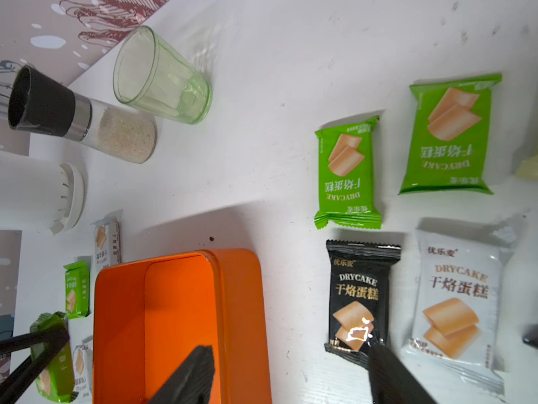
Operator: How far ahead of the fingertips is the black cookie packet at (361, 261), measured along the gripper's pointing direction? Roughly is fine.
Robot: 89 mm
Operator: How far is the green cookie packet at (449, 145) from the fingertips, broken down into sideways, up-down and forward-back? Roughly is fine.
Robot: 105 mm right, 50 mm up, 106 mm forward
Operator: Lateral shift needed to align the end effector with the black cookie packet at (361, 261)? Roughly is fine.
Robot: 53 mm right
Operator: In the left-right direction, how far is the orange tray at (175, 302) from the fingers? Roughly is fine.
Robot: 132 mm left
Operator: Report the distance the orange tray at (175, 302) lies ahead of the fingertips along the gripper's heading. Roughly is fine.
Robot: 157 mm
